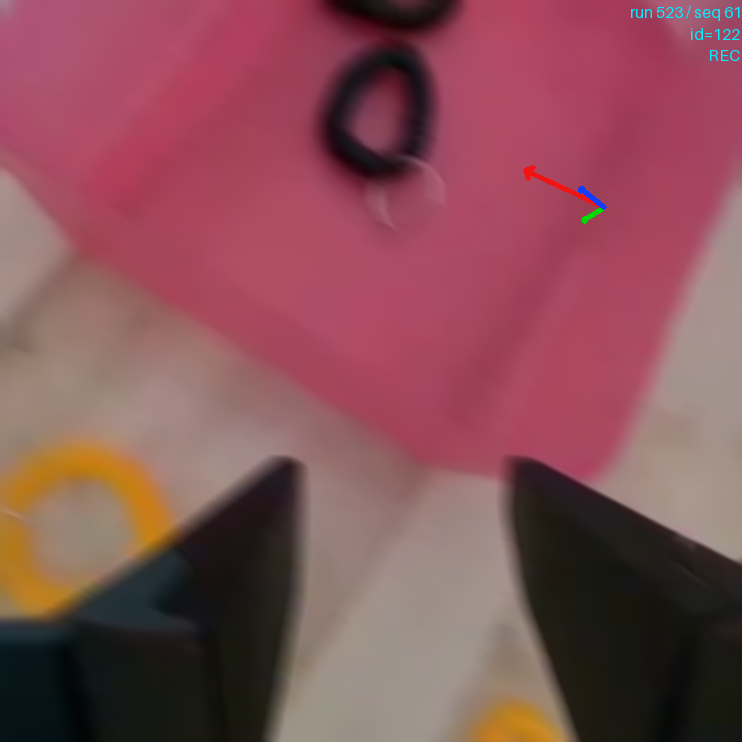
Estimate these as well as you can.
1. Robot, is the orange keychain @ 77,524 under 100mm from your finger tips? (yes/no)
No.
